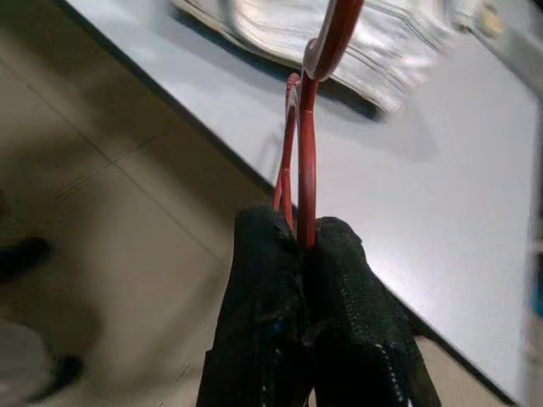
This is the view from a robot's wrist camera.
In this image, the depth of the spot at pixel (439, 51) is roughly 382 millimeters.
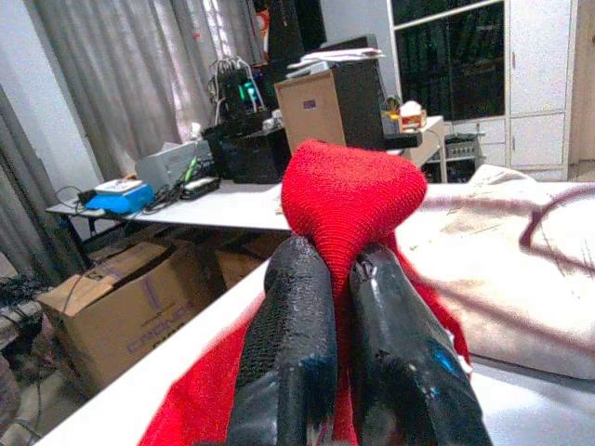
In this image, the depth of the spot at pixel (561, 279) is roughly 477 millimeters.
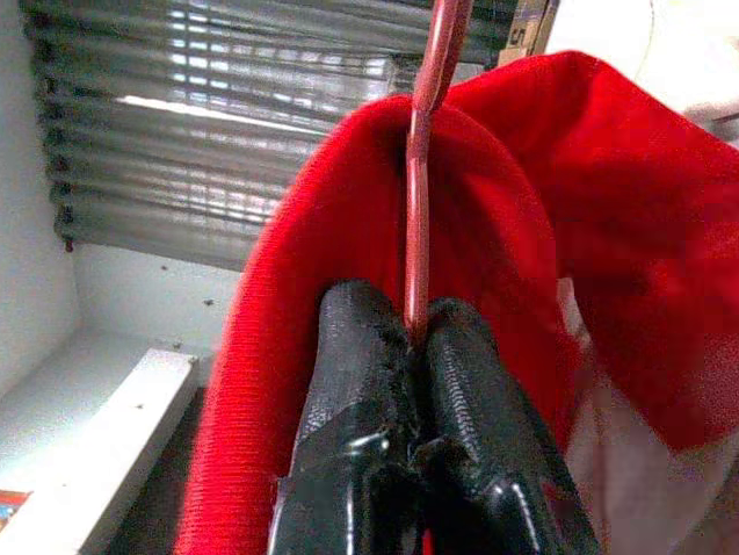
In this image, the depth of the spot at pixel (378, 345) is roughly 68 millimeters.
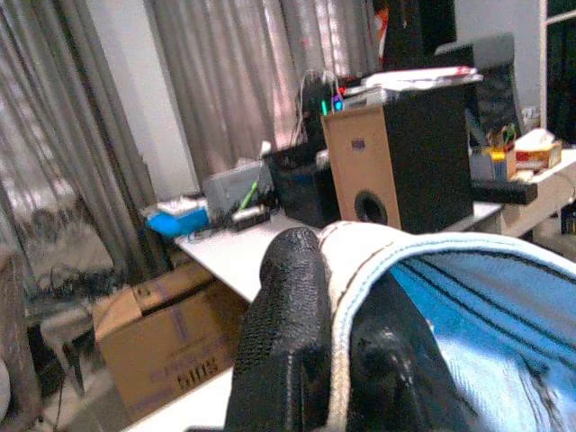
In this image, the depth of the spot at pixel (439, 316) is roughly 100 millimeters.
